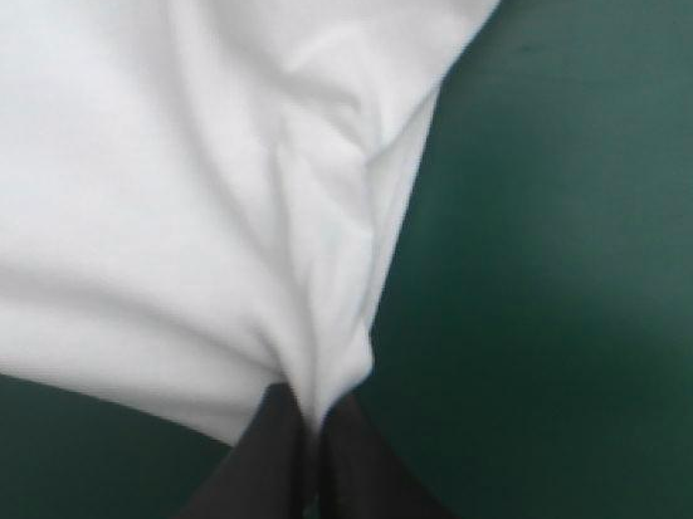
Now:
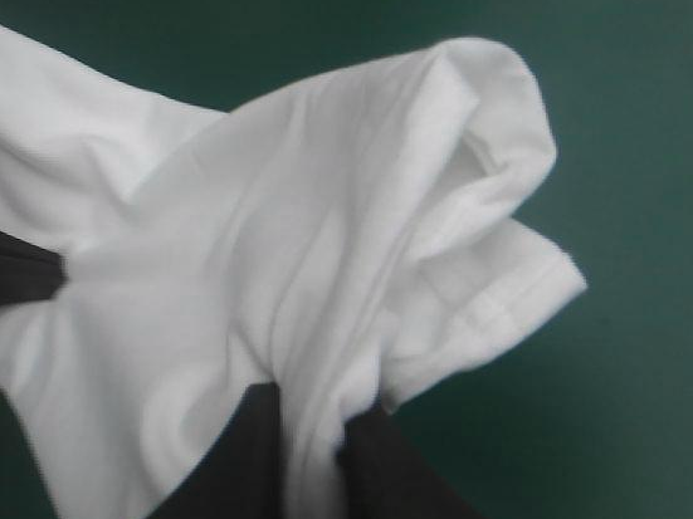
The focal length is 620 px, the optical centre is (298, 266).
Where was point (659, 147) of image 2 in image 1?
out of view
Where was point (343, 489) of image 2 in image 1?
on the gripper
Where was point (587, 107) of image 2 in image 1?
out of view
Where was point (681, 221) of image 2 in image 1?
out of view
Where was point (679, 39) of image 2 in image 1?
out of view
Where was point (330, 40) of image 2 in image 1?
out of view
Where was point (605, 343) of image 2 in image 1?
out of view
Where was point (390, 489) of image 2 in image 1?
on the gripper
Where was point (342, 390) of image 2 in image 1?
moved
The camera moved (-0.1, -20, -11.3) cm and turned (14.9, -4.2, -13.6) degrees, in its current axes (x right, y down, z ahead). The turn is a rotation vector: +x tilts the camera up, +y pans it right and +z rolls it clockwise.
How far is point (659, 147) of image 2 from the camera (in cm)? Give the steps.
Same point in image 1: out of view, so can't triangulate
Depth: about 24.1 cm
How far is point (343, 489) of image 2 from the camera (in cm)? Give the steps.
Same point in image 1: it moves with the camera, so can't triangulate
Depth: about 10.6 cm
